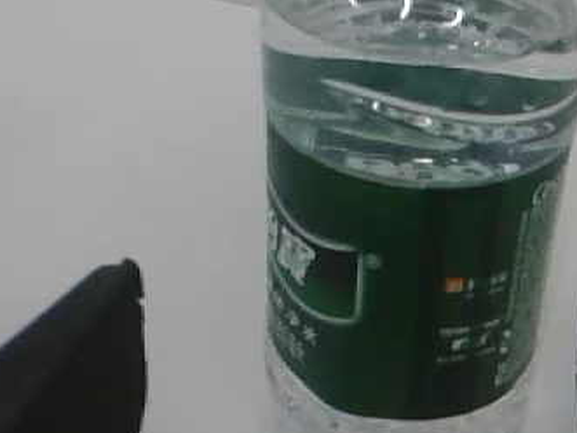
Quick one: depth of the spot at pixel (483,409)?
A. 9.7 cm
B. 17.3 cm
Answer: B. 17.3 cm
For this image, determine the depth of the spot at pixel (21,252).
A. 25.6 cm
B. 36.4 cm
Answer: A. 25.6 cm
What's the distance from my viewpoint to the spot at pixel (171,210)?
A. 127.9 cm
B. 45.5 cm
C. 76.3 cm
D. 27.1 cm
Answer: D. 27.1 cm
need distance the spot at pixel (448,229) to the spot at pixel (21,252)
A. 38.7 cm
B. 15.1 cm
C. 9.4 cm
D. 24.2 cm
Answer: B. 15.1 cm
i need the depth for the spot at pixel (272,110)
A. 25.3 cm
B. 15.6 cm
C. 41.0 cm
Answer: B. 15.6 cm
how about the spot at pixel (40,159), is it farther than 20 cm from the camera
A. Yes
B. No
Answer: A. Yes
